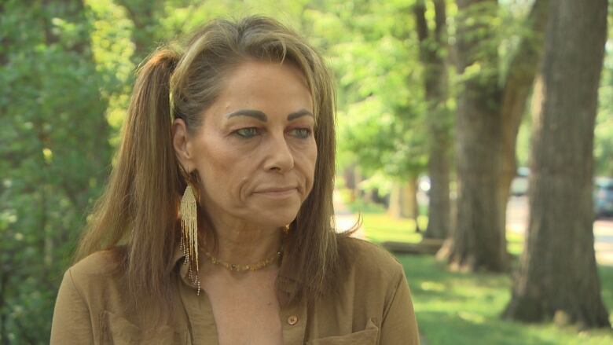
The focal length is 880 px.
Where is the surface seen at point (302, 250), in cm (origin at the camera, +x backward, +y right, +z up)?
(-260, -1, -23)

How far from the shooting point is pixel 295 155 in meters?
2.41

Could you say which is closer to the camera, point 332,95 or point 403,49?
point 332,95

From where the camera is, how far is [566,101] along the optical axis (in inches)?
347

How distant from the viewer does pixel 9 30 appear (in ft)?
17.4

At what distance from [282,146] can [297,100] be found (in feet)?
0.47

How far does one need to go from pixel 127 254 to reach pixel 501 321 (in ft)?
23.3

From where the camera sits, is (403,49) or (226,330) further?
(403,49)

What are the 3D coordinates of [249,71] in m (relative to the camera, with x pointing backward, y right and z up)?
(-2.42, -0.16, 0.28)

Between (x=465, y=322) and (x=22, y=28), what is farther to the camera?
(x=465, y=322)

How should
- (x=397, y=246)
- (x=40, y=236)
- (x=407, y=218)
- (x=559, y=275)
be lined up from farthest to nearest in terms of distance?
(x=407, y=218)
(x=397, y=246)
(x=559, y=275)
(x=40, y=236)

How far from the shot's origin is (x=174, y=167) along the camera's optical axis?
8.62 ft

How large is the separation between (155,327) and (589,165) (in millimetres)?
7227

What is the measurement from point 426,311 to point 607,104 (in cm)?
2982

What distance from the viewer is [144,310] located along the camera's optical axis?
2486mm

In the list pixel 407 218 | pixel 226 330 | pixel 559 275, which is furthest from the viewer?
pixel 407 218

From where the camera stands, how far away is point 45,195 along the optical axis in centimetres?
509

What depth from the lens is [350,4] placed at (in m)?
20.0

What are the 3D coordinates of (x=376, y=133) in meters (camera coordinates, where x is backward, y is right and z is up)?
(-21.31, 1.68, 0.95)

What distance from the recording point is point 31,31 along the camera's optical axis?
5.51m

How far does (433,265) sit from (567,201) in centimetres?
687

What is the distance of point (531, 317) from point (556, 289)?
14.6 inches

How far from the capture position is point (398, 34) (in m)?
20.0
